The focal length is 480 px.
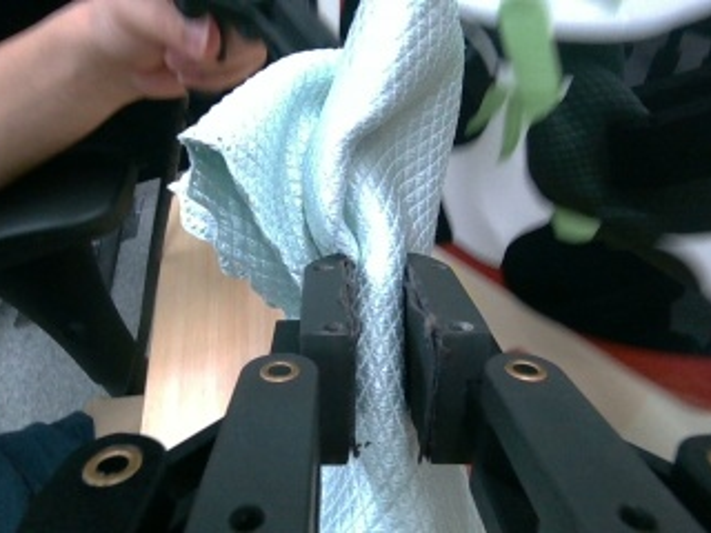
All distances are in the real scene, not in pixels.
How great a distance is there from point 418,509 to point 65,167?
0.343 metres

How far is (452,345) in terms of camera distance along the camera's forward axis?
74 millimetres

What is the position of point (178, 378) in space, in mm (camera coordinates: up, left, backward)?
(-79, 125, -335)

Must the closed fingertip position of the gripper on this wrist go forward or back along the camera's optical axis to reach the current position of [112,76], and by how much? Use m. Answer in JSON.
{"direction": "forward", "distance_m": 0.145}

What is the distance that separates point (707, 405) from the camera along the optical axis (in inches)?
4.66

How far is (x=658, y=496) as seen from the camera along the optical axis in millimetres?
49

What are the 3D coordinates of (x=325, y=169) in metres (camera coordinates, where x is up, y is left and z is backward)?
(0.019, 0.006, -0.093)

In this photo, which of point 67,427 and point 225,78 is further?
point 67,427

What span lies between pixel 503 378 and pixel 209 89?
0.235m

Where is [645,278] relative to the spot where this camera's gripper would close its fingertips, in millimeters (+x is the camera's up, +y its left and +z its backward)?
(4, -64, -3)

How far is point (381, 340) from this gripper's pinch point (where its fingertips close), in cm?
2.3

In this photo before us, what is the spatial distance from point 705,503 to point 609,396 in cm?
9.3

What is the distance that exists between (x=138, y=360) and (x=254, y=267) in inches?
16.08

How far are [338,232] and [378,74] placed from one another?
0.031 meters

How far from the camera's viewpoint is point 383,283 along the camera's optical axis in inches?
3.72

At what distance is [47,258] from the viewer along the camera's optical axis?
1.128 feet

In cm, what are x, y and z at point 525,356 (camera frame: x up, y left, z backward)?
(-1.4, -2.6, -7.4)

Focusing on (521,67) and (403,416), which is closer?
(403,416)

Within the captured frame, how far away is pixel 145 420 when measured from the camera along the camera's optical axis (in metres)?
0.322

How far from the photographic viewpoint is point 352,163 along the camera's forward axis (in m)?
0.095

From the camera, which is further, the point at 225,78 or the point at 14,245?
the point at 14,245

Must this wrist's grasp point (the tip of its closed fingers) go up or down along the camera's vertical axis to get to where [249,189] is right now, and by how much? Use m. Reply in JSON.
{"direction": "up", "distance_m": 0.022}

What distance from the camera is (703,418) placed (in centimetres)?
12.1

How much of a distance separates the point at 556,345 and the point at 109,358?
1.379 feet

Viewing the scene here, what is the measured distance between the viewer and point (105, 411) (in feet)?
1.193

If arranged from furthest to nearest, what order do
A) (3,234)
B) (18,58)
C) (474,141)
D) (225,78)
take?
(3,234) → (18,58) → (225,78) → (474,141)

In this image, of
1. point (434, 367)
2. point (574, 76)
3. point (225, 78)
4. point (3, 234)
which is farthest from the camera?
point (3, 234)
